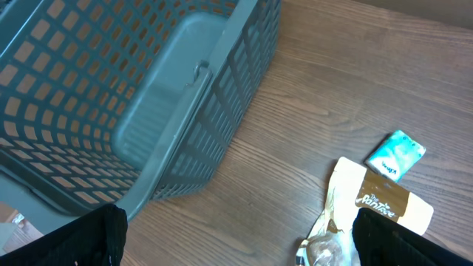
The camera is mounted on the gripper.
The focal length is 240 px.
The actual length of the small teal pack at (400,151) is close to 7.6 cm.
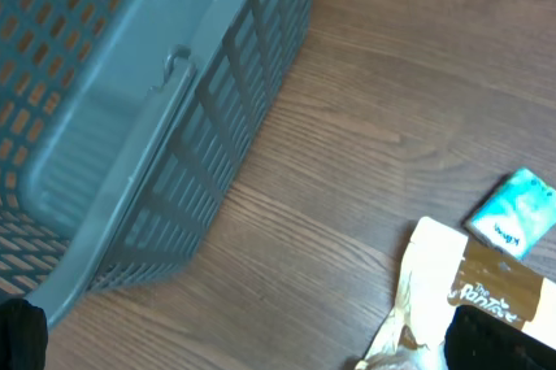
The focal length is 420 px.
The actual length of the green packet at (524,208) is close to 7.7 cm.
